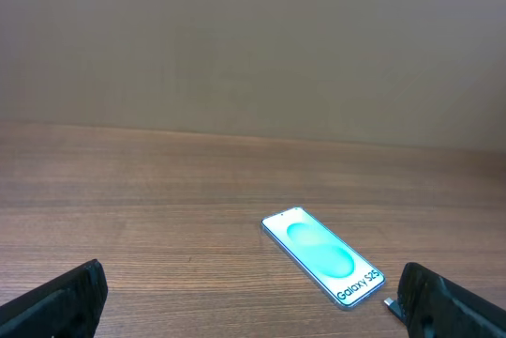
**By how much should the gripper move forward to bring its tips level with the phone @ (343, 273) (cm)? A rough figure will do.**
17

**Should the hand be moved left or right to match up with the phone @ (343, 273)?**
right

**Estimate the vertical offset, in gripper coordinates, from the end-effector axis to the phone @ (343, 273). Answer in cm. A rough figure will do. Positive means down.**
17

